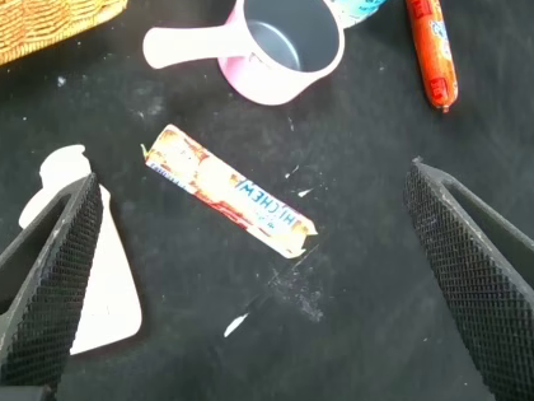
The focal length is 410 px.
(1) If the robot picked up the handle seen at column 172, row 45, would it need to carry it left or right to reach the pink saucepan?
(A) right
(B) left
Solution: (A)
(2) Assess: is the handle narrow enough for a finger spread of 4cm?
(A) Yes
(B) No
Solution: (A)
